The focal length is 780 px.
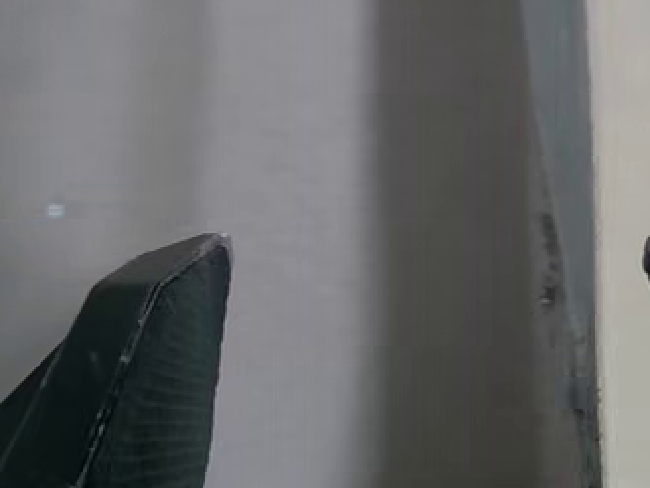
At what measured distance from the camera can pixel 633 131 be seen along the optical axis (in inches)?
4.97

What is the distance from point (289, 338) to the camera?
0.417ft

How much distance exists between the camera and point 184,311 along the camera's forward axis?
0.284 ft

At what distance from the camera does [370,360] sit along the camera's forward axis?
0.410 feet

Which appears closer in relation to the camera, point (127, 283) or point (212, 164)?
point (127, 283)

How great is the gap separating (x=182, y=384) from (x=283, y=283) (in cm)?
4.7

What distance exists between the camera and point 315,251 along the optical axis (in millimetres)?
129

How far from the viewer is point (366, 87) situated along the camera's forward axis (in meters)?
0.132

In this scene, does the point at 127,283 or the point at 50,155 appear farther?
the point at 50,155

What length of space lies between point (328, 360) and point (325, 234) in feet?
0.067

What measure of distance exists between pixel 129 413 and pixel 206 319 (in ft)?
0.091

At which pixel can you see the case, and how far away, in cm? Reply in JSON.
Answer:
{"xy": [127, 70], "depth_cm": 13.7}

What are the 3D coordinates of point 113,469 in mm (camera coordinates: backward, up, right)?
(-66, -18, -17)

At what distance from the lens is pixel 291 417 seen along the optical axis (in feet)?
0.409

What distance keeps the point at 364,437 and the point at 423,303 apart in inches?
0.90

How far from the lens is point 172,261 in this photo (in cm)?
9.0

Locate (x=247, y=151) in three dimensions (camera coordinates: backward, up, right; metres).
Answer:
(-0.133, 0.016, -0.013)
